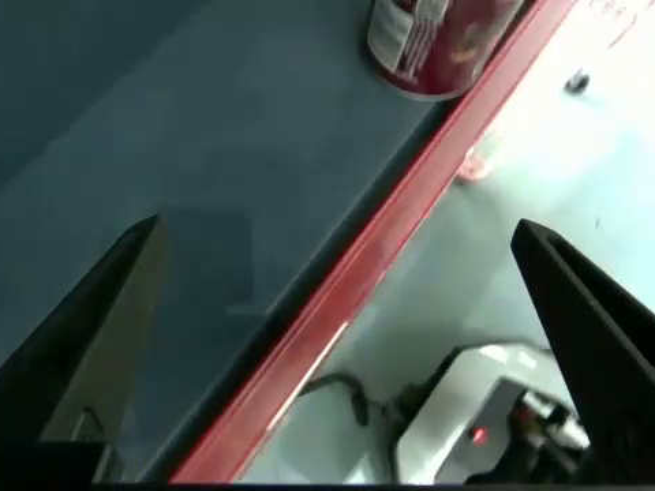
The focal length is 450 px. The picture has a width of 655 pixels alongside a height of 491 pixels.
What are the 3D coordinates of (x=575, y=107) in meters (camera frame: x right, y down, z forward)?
(0.701, -0.392, 1.293)

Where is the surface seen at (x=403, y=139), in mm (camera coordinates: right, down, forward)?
(38, -53, 229)

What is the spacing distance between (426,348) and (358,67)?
0.947 meters

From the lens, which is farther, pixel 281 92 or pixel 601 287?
pixel 281 92

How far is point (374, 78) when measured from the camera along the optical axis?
242mm

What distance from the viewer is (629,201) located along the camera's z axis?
4.008ft

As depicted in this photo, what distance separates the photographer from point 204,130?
0.224 meters

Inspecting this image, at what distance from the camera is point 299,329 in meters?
0.196

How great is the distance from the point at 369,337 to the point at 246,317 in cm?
92.2

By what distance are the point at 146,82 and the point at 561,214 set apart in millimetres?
1196

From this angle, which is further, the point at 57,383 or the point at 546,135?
the point at 546,135

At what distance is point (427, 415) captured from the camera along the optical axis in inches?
36.85

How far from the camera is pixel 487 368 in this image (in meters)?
0.973

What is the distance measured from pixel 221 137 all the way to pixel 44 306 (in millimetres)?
113

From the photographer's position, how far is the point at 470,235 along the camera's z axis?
119.8 centimetres

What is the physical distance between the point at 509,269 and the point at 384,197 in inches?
41.31

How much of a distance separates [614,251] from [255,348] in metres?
1.259

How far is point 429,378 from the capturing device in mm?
1069

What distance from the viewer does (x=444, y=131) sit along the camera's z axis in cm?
23.8

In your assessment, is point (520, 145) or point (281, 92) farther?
point (520, 145)

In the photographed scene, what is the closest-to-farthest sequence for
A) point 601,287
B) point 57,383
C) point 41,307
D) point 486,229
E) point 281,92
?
point 57,383
point 601,287
point 41,307
point 281,92
point 486,229

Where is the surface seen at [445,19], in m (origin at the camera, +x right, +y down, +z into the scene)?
(0.050, -0.095, 0.191)

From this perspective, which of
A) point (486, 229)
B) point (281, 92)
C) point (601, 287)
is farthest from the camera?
point (486, 229)
